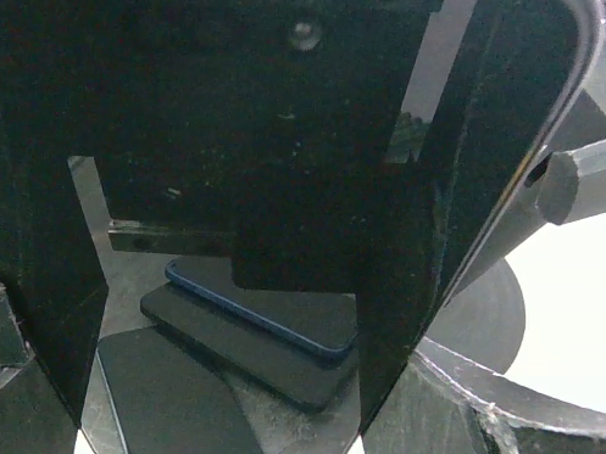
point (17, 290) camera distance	81 mm.
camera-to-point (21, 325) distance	85 mm.
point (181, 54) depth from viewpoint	61 mm.
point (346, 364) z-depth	108 mm.
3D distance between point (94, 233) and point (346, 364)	57 mm.
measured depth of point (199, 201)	78 mm.
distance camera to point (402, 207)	81 mm.
